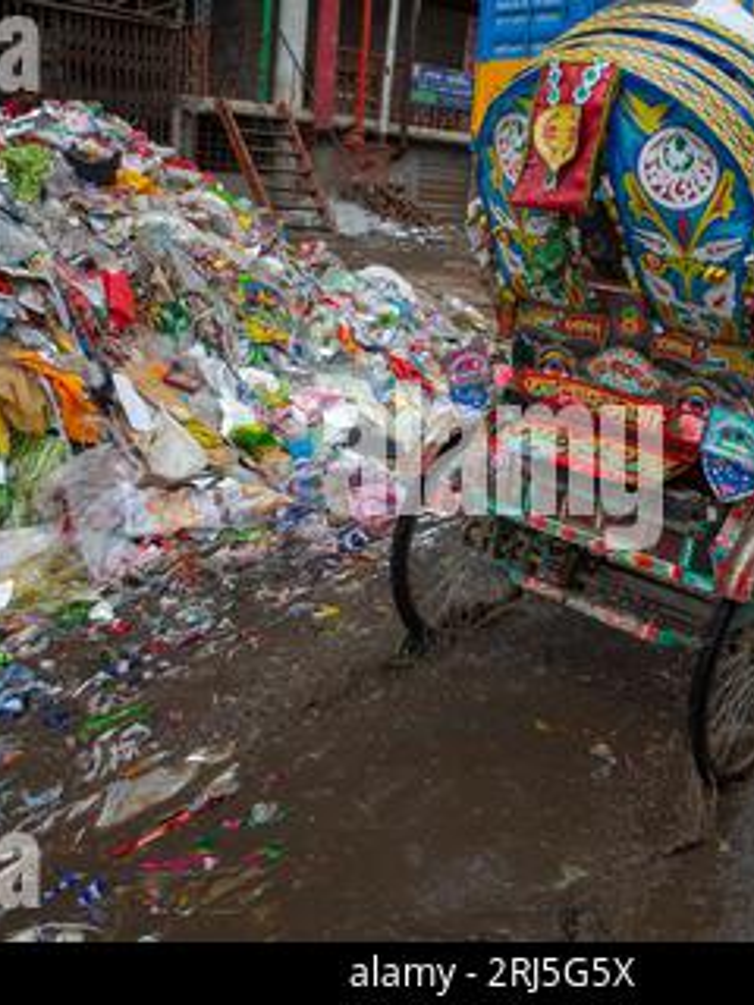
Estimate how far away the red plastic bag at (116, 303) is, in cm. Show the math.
Opposite edges: (114, 268), (125, 330)
Real span ~ 37.8 cm
Apparent span = sqrt((125 - 114)**2 + (330 - 268)**2) = 63 px
Focal length ~ 950 px
Depth = focal length * real span / apparent span = 950 * 37.8 / 63 = 570.0 cm
